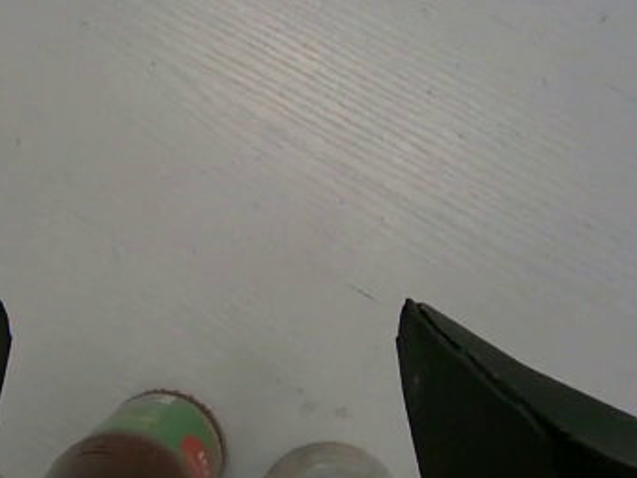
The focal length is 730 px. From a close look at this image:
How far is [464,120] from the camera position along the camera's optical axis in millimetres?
329

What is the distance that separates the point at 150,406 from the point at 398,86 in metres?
0.17

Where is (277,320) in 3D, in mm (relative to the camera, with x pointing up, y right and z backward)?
(-36, -19, -324)

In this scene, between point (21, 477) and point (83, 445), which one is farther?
point (21, 477)

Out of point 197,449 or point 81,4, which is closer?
point 197,449

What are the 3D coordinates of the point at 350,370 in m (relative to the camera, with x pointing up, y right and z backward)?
(-0.058, 0.013, -0.324)

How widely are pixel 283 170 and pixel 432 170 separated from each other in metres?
0.07

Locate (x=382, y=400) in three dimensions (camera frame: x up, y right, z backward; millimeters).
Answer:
(-70, 27, -324)

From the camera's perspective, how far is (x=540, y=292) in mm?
327

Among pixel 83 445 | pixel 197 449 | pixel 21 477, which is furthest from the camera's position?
pixel 21 477

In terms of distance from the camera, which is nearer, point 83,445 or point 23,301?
point 83,445

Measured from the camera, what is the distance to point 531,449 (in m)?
0.09

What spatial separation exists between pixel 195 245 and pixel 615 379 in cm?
19.0

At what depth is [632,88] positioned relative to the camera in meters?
0.33

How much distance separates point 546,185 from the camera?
1.080ft

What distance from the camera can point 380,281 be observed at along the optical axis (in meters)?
0.33

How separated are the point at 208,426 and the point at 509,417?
22.0cm

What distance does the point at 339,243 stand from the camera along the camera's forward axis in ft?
1.07

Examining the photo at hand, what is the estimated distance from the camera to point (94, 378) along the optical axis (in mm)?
320

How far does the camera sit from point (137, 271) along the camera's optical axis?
0.32 m

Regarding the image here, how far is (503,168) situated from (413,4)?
8.3cm

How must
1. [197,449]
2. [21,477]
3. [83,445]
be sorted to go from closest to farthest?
[83,445], [197,449], [21,477]

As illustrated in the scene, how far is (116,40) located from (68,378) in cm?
15.5
